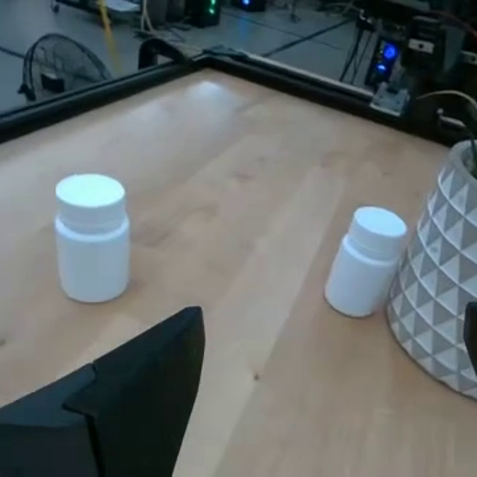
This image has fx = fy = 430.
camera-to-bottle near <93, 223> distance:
9 inches
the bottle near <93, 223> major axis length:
3 inches
